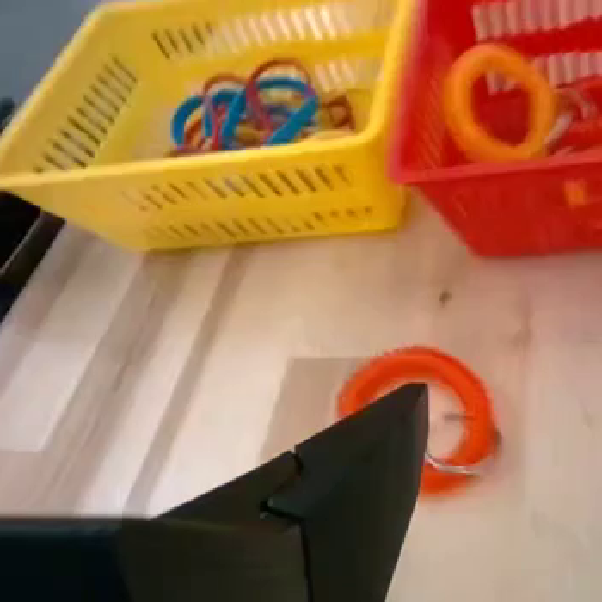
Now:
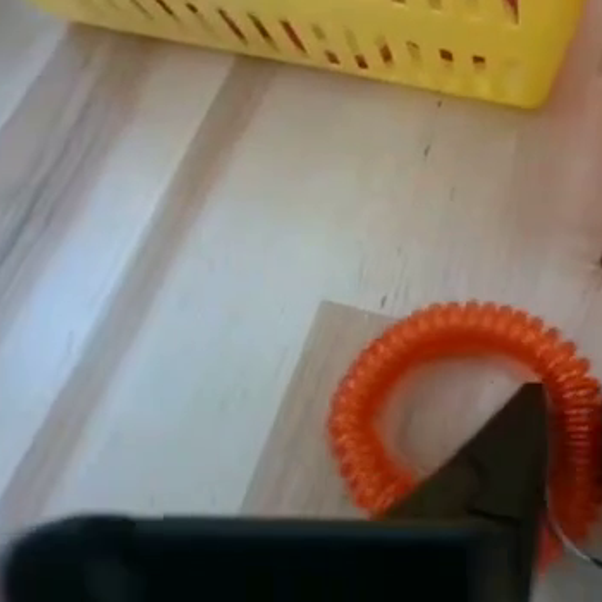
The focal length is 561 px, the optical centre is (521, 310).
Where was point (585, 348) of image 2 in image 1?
[437, 348]
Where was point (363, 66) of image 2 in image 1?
[297, 231]
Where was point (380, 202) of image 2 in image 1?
[316, 302]
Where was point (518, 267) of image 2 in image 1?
[395, 315]
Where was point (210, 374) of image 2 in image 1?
[231, 414]
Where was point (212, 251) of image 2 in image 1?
[227, 351]
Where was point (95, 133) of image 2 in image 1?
[160, 307]
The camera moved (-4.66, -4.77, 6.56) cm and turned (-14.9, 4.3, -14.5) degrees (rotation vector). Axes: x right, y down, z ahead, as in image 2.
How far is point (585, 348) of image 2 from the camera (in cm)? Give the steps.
Same point in image 1: (437, 348)
Lens distortion: small
With the camera's turn undone = (437, 348) rotated by (14.9, -4.3, 14.5) degrees = (403, 173)
Disparity in x = 403 - 585 = -182 px
Pixels from centre = 403 - 521 = -118 px
Depth = (focal length * move right - pixels from centre * move ahead) / disparity = (561 * (-4.66) - (-118) * 6.56) / (-182) = (-2614.26 - (-774.08)) / (-182) = -1840.18 / (-182) = 10.1 cm
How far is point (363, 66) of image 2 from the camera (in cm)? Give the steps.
Same point in image 1: (297, 231)
Lens distortion: small
With the camera's turn undone = (297, 231) rotated by (14.9, -4.3, 14.5) degrees = (274, 0)
Disparity in x = 274 - 363 = -89 px
Pixels from centre = 274 - 521 = -247 px
Depth = (focal length * move right - pixels from centre * move ahead) / disparity = (561 * (-4.66) - (-247) * 6.56) / (-89) = (-2614.26 - (-1620.32)) / (-89) = -993.94 / (-89) = 11.2 cm
